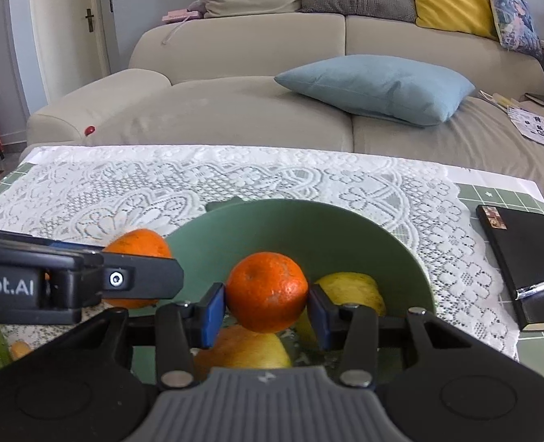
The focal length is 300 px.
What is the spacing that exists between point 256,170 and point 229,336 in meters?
0.326

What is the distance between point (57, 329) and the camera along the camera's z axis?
238mm

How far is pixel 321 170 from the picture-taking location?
468 mm

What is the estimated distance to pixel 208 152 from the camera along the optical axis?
535 millimetres

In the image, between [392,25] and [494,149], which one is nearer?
[494,149]

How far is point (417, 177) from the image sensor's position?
0.444 metres

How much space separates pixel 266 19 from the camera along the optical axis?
105.7 cm

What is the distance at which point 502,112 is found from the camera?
28.81 inches

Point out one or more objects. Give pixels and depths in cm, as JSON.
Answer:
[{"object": "blue cushion", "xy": [377, 87], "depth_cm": 59.7}, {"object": "yellow fruit", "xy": [353, 288], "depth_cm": 20.2}, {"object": "smaller orange", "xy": [268, 284], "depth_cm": 12.9}, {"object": "yellow-orange fruit", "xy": [243, 346], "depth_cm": 17.7}]

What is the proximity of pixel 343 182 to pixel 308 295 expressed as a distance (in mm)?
329

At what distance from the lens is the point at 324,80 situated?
673mm

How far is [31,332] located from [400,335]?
1.108 feet

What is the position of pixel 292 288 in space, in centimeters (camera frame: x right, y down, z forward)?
(0.9, 2.9, 13.0)

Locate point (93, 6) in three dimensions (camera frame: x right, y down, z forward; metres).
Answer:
(-1.698, -2.054, 1.991)

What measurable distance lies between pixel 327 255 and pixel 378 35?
111.8 cm

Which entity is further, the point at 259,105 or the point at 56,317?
the point at 259,105

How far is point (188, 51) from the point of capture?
3.741 ft

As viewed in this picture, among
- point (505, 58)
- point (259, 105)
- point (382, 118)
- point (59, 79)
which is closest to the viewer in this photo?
point (382, 118)
